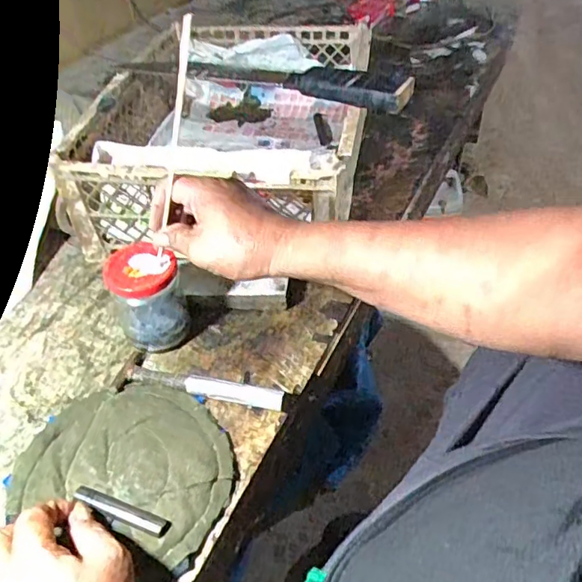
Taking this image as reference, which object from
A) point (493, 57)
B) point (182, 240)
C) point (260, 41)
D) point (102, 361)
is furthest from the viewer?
point (493, 57)

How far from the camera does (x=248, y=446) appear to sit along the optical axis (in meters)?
0.471

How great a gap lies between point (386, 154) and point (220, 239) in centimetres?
45.0

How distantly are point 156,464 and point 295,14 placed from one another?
1.066 meters

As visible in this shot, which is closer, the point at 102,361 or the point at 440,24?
the point at 102,361

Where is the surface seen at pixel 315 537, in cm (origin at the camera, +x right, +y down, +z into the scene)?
(4.2, 42.2, 94.7)

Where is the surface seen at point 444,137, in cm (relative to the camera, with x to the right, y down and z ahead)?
(23.7, -23.7, 85.2)

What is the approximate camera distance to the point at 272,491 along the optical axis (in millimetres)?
956

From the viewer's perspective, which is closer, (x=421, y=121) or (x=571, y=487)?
(x=571, y=487)

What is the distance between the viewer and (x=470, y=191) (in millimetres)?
1556

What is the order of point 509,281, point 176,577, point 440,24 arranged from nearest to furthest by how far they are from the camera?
1. point 509,281
2. point 176,577
3. point 440,24

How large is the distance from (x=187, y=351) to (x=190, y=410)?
7.4 centimetres

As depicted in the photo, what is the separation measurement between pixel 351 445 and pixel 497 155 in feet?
3.173

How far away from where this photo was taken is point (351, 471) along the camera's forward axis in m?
1.008

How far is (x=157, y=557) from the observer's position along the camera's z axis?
0.402 meters

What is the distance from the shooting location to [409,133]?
84.5cm

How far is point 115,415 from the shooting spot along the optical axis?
0.488 meters

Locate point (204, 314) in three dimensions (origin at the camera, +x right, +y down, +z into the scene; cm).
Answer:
(-9.0, 2.5, 57.9)

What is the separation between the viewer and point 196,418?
48.8cm

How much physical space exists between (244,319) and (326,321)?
0.278 ft

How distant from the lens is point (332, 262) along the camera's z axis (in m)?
0.410

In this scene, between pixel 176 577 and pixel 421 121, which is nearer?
pixel 176 577

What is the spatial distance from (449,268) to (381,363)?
0.805 meters
